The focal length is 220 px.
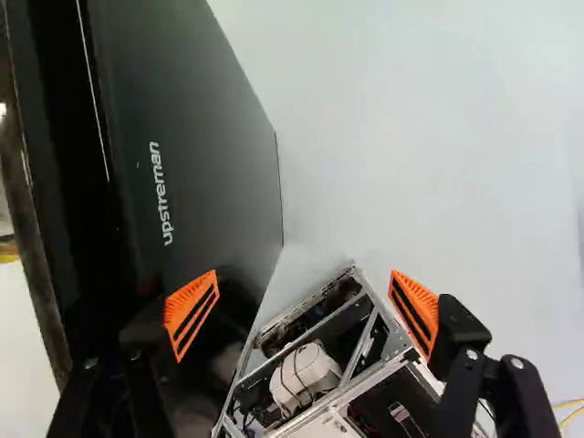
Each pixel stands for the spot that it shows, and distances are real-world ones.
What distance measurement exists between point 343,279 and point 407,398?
45.5 centimetres

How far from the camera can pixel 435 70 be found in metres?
0.787

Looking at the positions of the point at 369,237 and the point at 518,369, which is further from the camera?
the point at 369,237

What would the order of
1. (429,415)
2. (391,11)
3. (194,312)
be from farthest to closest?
1. (391,11)
2. (429,415)
3. (194,312)

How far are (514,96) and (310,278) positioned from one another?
105.0 centimetres

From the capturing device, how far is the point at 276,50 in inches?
31.31

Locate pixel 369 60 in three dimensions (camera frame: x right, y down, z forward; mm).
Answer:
(250, -611, 789)

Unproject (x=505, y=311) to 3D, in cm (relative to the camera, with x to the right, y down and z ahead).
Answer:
(88.6, 36.1, 92.2)

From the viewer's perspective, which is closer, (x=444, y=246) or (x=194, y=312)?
(x=194, y=312)

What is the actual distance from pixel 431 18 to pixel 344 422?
1.229 meters

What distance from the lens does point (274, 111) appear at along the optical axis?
831mm

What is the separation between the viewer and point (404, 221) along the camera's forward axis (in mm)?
881

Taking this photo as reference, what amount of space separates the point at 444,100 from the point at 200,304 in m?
1.034

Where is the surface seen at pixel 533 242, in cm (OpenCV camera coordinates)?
(95.2, 5.8, 87.0)

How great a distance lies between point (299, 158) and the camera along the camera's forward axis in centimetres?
85.7

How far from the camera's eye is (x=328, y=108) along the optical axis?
821mm

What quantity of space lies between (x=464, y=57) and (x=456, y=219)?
0.596m

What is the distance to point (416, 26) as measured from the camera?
76.4cm

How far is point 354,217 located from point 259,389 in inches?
25.93

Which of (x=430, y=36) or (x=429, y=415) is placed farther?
(x=430, y=36)

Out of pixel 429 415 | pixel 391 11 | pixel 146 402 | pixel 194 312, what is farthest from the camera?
pixel 391 11

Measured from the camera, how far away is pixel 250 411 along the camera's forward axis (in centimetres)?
58.1

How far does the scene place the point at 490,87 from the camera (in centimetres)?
78.8
